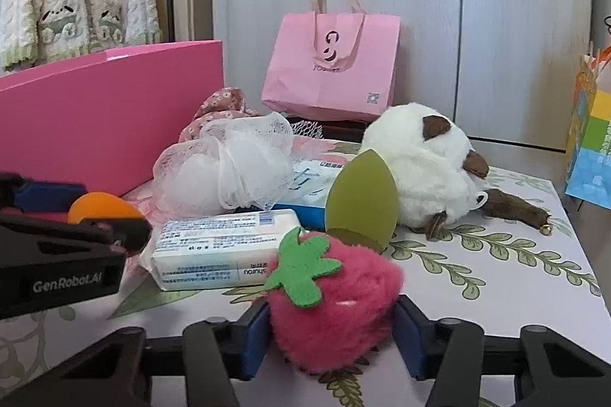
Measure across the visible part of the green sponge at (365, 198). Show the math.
Real size ≈ 4.0 cm
Opposite edges: (330, 188), (398, 207)
Size in pixels = √((398 - 330)² + (207 - 188)²) = 71 px
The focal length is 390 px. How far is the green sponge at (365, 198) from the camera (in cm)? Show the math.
Distance = focal length · real size / size in pixels = 390 · 4.0 / 71 = 22.0 cm
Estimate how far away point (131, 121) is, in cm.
27.6
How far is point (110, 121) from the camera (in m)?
0.255
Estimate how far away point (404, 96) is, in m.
0.976
